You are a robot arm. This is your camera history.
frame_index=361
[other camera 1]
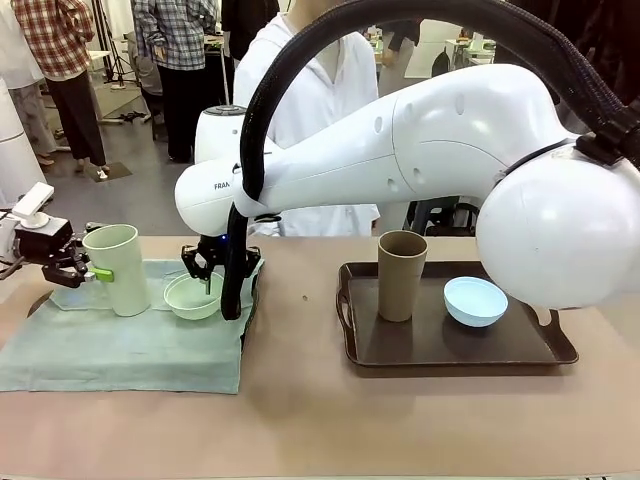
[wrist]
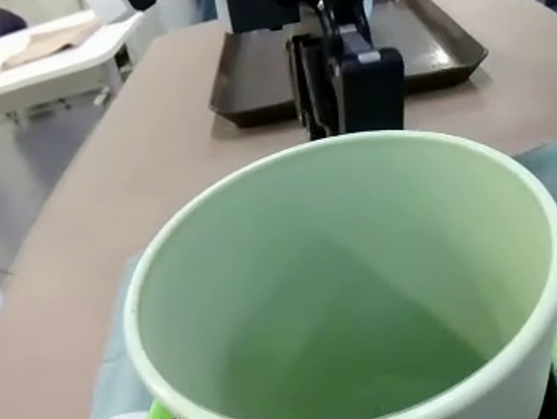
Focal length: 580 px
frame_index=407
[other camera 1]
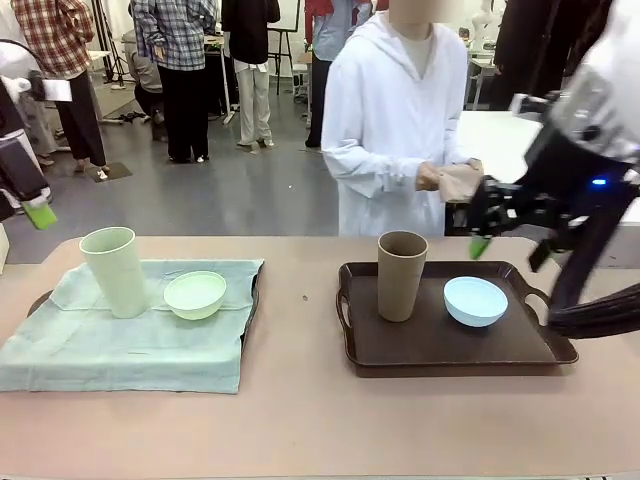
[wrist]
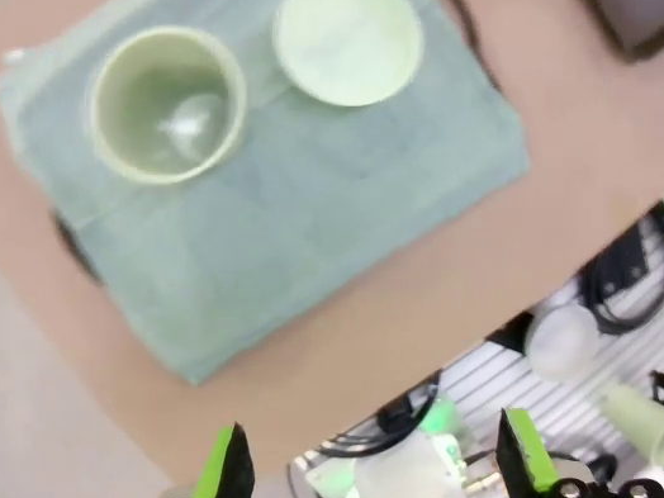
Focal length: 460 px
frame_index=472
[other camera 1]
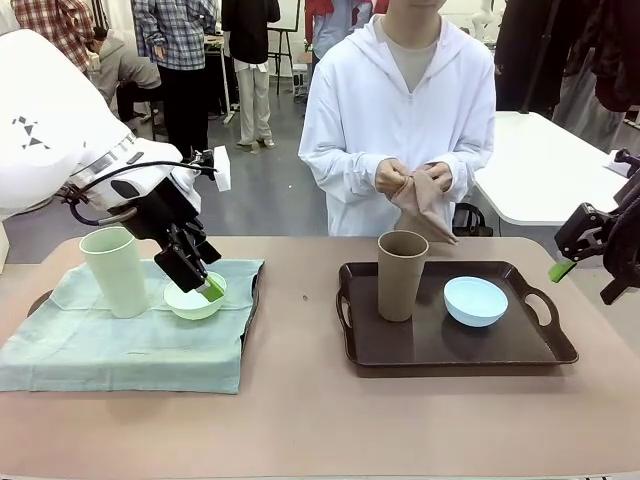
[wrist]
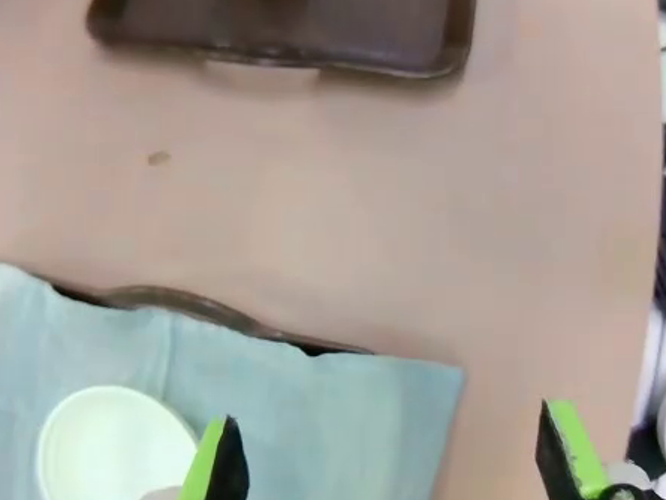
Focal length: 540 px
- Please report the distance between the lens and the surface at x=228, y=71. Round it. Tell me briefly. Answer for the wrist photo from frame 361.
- 0.71 meters, roughly.
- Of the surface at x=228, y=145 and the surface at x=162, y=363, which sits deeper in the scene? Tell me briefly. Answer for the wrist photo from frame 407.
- The surface at x=162, y=363.
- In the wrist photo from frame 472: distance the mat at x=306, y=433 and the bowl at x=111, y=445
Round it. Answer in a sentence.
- It's about 0.12 meters.
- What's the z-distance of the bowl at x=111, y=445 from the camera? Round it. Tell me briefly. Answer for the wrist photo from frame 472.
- 0.29 meters, roughly.
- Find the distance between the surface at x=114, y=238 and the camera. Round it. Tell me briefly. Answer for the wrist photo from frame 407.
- Around 0.39 meters.
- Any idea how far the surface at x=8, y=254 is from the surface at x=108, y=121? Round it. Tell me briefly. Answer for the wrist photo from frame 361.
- approx 1.81 meters
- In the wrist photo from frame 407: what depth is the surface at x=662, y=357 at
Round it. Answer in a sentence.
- The depth is 0.68 meters.
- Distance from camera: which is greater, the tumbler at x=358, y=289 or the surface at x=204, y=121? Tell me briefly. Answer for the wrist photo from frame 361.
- Looks like the surface at x=204, y=121.
